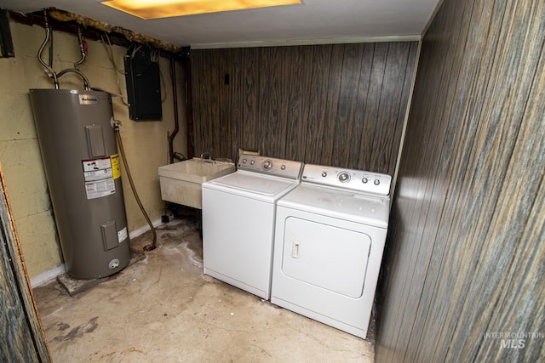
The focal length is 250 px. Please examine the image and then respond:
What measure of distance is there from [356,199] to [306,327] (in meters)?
1.04

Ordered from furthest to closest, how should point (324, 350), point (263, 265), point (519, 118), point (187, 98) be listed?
point (187, 98) > point (263, 265) > point (324, 350) > point (519, 118)

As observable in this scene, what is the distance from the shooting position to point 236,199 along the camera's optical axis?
79.2 inches

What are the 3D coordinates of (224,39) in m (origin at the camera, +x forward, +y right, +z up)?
(2.39, -0.46, 1.35)

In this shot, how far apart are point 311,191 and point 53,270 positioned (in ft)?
7.72

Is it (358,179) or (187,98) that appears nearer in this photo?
(358,179)

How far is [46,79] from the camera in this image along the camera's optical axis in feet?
6.46

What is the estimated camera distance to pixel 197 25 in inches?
77.8

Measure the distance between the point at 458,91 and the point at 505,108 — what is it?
0.34 m

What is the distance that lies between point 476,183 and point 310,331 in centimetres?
169

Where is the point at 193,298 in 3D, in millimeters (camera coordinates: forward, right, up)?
(2076, -649, -968)

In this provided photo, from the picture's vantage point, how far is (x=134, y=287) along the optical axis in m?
2.15

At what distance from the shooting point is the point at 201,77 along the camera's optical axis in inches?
109

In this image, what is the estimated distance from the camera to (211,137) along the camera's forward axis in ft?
9.44

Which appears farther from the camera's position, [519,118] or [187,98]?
[187,98]

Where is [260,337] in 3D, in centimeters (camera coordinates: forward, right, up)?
(176, -9, -109)

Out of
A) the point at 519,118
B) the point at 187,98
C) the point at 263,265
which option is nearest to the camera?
the point at 519,118

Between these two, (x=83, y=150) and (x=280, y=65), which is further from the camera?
(x=280, y=65)

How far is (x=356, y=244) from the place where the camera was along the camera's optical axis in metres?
1.67

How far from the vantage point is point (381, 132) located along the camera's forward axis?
83.7 inches

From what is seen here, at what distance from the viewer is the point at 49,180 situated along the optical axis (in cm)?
196

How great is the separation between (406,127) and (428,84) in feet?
2.40

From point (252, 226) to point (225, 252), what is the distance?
1.35 ft
